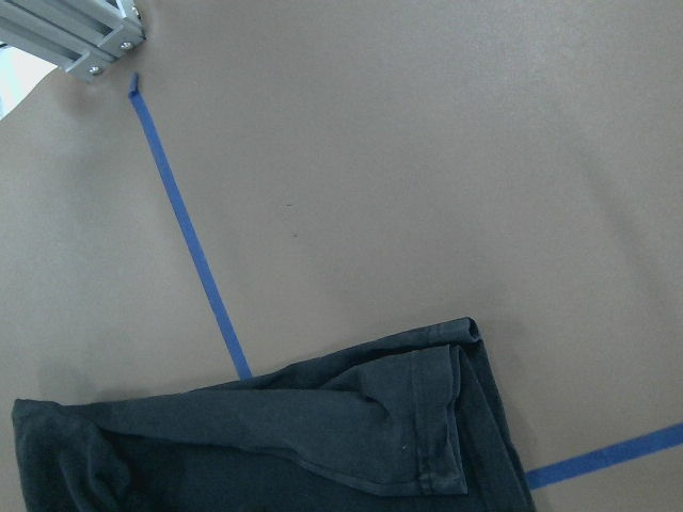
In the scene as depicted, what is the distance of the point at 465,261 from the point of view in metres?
0.29

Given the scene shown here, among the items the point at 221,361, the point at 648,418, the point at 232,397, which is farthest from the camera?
the point at 221,361

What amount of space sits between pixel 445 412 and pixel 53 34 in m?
0.35

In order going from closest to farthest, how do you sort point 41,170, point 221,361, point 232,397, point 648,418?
point 648,418
point 232,397
point 221,361
point 41,170

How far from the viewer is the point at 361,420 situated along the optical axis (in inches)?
11.11

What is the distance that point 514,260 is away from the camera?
27.8 cm

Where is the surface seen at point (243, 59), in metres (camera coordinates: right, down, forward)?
(-0.068, -0.135, 0.342)

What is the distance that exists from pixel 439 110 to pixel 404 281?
0.342 ft

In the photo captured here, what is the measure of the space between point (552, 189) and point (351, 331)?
0.14 metres

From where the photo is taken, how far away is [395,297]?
0.30 meters

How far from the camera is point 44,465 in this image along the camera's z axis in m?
0.35

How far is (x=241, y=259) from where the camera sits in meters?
0.34

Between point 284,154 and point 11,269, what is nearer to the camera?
point 284,154

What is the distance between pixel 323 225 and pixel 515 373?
145 millimetres

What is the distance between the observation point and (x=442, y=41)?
0.30m

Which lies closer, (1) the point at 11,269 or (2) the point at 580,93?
(2) the point at 580,93

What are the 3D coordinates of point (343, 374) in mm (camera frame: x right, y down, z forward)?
(0, 72, 294)

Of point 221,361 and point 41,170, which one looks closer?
point 221,361

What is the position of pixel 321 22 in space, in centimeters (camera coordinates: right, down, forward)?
(-1.4, -15.2, 32.3)

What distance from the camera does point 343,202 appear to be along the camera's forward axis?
12.36 inches

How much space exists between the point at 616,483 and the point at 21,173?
0.48 m

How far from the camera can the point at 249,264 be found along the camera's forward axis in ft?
1.10

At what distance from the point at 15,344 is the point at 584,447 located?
16.81 inches
